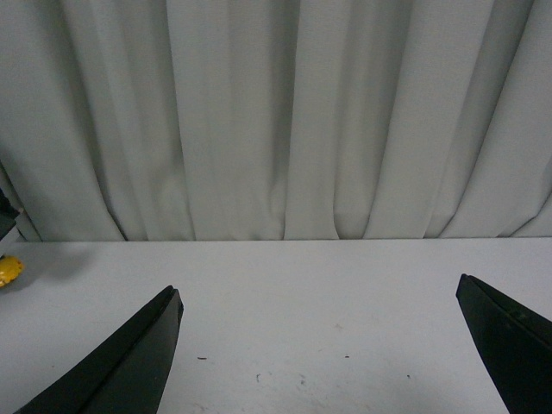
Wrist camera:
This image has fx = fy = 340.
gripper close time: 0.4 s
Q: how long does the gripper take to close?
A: The gripper takes 0.4 s to close.
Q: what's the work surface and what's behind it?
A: It's a white tabletop with a pale grey curtain behind it.
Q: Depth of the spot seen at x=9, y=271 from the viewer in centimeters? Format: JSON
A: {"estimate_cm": 47.6}
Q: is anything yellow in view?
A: Yes, there's a small yellow thing partly cut off at the left edge.
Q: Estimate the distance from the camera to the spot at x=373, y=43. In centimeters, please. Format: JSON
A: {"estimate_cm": 39.7}
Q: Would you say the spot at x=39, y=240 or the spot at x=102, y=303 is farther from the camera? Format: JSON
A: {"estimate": "spot at x=39, y=240"}
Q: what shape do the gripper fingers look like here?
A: dark tapered wedges
